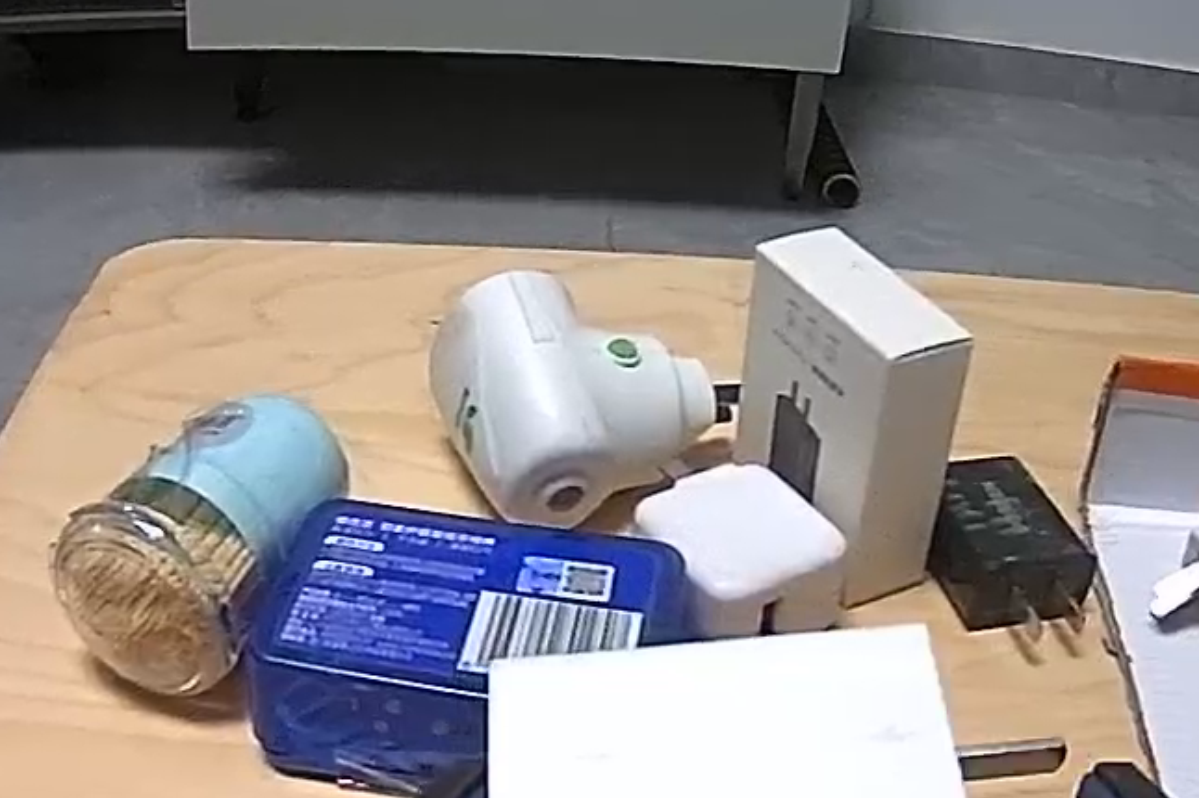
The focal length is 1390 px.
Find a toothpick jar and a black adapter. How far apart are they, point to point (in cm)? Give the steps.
Toothpick jar: pixel (177, 574), depth ≈ 25.9 cm
Black adapter: pixel (1012, 537), depth ≈ 33.7 cm
Offset in the image plane ≈ 17.6 cm
Depth offset = 33.7 − 25.9 = 7.8 cm
Total distance = √(offset in the image plane² + depth offset²) = √(17.6² + 7.8²) = 19.3 cm
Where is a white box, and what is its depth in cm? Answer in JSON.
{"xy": [854, 388], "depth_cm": 30.7}
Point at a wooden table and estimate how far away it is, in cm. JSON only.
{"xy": [65, 732], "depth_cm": 26.8}
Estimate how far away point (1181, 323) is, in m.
0.483
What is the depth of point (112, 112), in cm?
133.0
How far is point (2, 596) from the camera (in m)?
0.295
